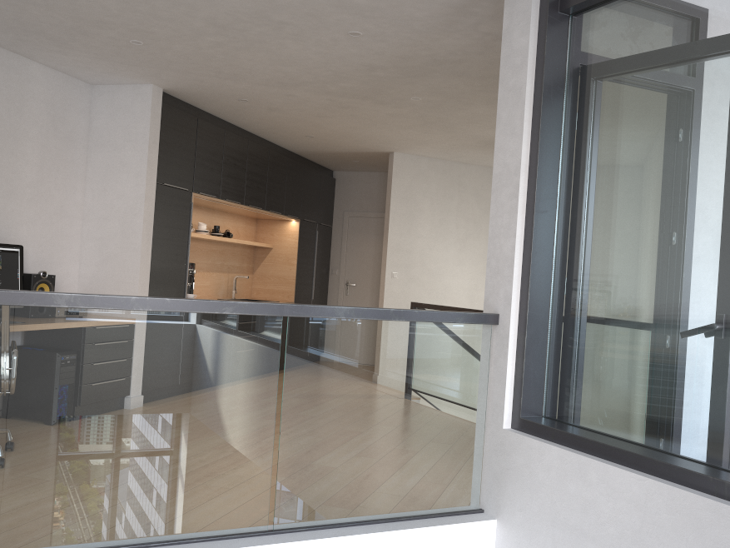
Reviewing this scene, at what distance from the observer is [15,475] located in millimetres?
2445

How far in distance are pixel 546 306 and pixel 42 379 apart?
2062 millimetres

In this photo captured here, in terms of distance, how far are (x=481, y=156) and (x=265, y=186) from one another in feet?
8.22

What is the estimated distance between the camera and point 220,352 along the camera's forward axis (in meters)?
2.76

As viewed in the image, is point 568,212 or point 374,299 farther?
point 374,299

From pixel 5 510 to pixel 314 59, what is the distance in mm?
3599

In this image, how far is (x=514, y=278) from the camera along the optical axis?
3.26 metres

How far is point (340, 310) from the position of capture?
2.96 meters

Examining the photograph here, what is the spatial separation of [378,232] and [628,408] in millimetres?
7543

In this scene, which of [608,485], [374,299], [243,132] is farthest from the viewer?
[374,299]

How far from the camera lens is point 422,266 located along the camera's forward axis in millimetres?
8801

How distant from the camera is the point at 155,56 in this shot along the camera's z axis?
17.3 feet

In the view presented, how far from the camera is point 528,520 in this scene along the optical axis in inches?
121

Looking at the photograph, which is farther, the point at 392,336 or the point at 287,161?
the point at 287,161

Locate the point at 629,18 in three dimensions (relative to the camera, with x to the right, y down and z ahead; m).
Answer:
(1.07, -1.03, 2.98)

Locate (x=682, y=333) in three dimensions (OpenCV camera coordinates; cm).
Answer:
(114, 21, 267)

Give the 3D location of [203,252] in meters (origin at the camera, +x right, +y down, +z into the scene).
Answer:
(-1.81, -0.24, 8.25)

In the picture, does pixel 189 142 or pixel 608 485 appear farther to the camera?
pixel 189 142

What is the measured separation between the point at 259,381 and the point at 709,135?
187cm

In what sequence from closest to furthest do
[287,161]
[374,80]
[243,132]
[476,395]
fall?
[476,395]
[374,80]
[243,132]
[287,161]

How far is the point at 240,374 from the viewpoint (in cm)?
280

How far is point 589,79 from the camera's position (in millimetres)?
3157

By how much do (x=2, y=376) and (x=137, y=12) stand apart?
272 centimetres
